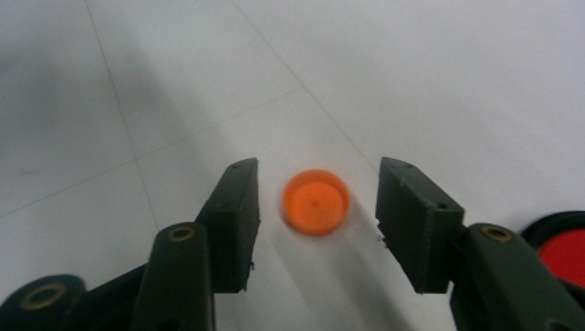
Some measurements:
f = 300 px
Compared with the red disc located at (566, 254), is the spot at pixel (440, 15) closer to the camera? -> no
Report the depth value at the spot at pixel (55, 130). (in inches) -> 6.0 in
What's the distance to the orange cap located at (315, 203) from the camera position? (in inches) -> 4.7 in
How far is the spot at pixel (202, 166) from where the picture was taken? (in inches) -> 5.4 in
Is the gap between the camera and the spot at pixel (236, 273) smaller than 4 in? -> yes
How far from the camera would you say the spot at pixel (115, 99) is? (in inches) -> 6.4 in
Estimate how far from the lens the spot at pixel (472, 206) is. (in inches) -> 4.7 in
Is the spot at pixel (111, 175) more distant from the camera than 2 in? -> yes
